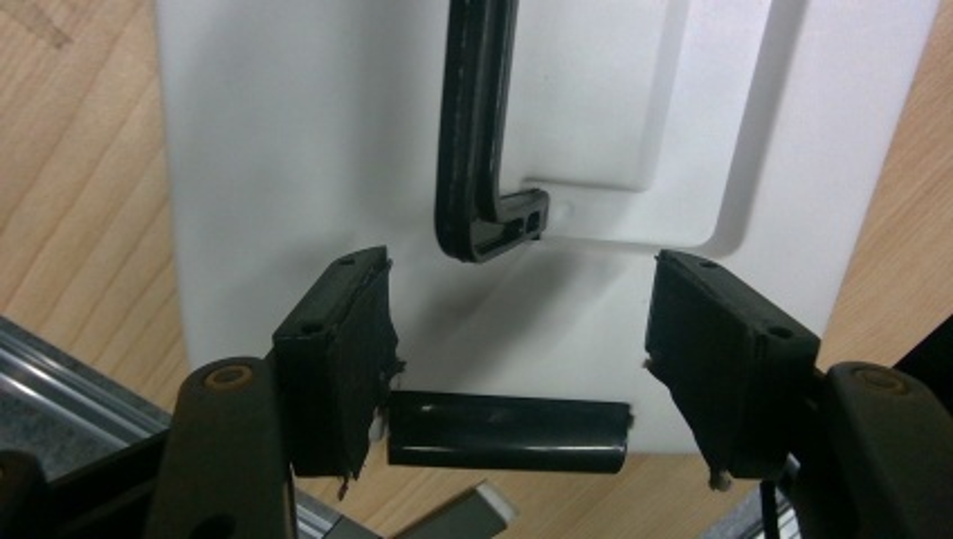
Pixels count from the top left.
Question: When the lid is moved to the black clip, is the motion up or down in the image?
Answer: down

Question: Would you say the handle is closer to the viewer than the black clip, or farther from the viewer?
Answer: closer

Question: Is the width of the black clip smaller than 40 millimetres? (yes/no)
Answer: yes

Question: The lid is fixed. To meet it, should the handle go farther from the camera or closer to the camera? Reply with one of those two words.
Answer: farther

